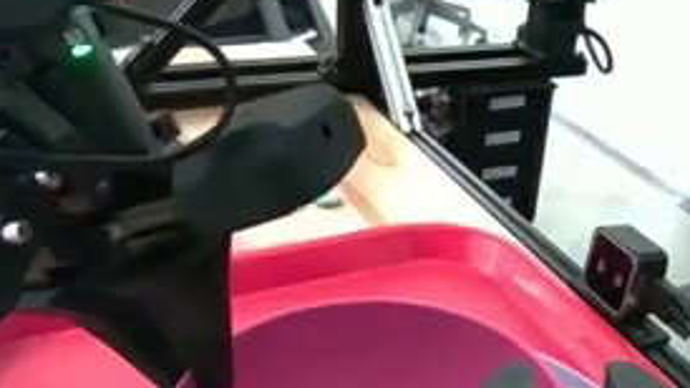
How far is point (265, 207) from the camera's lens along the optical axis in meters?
0.250

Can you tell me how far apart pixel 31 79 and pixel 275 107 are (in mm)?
71

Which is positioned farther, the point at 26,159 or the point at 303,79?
the point at 303,79

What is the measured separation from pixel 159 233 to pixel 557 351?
0.269m

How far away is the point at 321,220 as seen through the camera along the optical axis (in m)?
0.618

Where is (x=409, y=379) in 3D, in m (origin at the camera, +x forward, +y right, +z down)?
(0.361, 0.029, 0.083)

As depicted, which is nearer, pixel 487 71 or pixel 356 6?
pixel 356 6

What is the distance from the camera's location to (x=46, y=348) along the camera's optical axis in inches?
18.90

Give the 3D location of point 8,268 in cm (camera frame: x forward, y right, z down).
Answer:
(24.5, -9.1, 2.1)

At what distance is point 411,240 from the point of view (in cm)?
56.1

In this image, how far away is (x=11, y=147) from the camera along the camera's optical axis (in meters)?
0.258

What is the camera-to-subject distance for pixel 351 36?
0.832 metres

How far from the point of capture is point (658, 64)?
147.57 inches

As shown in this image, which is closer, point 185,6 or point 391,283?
point 391,283

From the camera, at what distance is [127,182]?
283 millimetres

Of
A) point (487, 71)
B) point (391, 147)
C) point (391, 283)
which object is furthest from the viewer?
point (487, 71)

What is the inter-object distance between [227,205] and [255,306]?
0.274 metres

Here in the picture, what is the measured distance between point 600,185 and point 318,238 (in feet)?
7.215

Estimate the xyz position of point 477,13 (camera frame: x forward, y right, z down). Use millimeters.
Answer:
(3530, 575, -770)

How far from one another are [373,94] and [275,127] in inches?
23.82

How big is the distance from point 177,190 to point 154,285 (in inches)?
2.12

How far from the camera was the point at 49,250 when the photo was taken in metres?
0.286

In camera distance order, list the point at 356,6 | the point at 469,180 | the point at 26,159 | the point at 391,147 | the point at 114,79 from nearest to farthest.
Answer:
the point at 26,159, the point at 114,79, the point at 469,180, the point at 391,147, the point at 356,6
